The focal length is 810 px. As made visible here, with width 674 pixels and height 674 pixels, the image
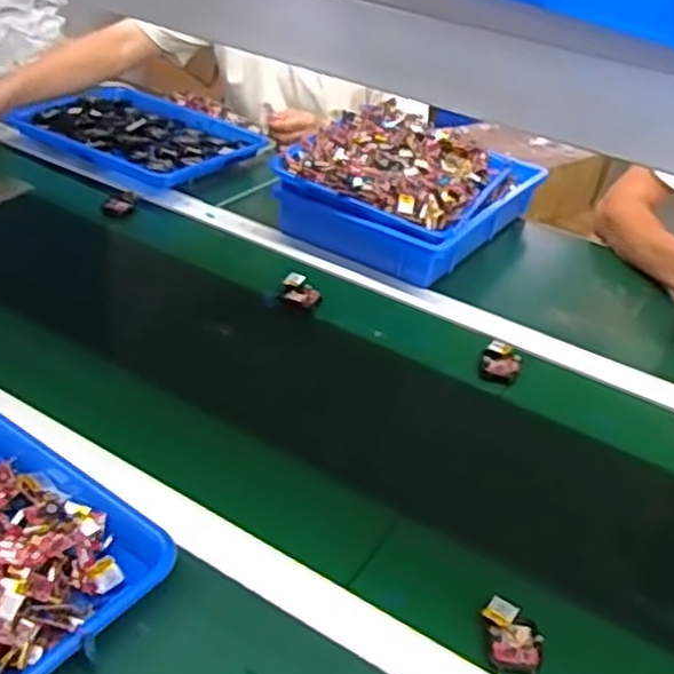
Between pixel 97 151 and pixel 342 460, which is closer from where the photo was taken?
pixel 97 151

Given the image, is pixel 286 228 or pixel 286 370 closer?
pixel 286 228

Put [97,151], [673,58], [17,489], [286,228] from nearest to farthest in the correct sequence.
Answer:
1. [673,58]
2. [17,489]
3. [286,228]
4. [97,151]

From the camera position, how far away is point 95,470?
2.522 feet

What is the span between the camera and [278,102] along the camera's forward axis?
1.357 m

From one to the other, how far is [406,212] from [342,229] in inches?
3.13

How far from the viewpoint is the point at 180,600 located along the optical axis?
21.65 inches

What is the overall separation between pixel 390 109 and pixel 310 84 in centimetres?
23.1

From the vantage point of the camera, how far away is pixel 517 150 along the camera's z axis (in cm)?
258.4

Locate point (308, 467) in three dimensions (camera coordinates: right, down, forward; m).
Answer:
(-0.050, 0.228, 1.405)

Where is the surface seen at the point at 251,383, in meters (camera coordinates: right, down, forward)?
(-0.145, 0.079, 1.357)

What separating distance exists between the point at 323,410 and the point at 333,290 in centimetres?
40.9

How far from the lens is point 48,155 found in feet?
3.731

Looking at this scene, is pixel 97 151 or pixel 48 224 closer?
pixel 97 151

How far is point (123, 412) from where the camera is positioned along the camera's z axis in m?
1.103

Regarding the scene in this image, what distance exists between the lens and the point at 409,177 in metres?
1.018

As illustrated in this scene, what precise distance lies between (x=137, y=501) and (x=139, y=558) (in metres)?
0.187

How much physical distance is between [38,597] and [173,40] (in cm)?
105.6

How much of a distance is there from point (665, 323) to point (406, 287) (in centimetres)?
30.8

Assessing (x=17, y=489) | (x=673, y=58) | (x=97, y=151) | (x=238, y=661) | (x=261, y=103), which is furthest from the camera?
(x=261, y=103)

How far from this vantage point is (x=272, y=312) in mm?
1334

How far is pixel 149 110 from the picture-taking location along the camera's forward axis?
1233 millimetres

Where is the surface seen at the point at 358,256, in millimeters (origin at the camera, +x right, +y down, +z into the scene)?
(26, -96, 975)
